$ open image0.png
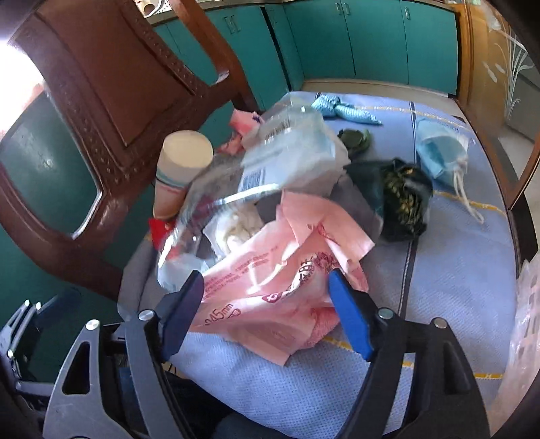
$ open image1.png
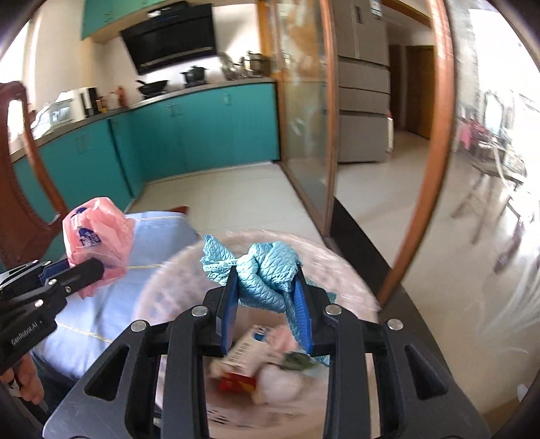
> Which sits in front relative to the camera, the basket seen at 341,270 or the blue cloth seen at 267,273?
the blue cloth
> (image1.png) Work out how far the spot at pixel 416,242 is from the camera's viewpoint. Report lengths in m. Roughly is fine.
around 0.39 m
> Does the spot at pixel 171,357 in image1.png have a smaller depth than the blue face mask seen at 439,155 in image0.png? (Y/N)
Y
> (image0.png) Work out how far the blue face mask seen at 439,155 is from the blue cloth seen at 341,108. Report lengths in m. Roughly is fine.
around 0.17 m
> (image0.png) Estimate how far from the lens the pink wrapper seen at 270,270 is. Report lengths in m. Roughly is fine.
around 0.12 m
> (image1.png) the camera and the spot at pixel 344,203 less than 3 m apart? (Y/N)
Y
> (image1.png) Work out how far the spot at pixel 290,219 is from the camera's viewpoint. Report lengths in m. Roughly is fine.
around 1.19 m
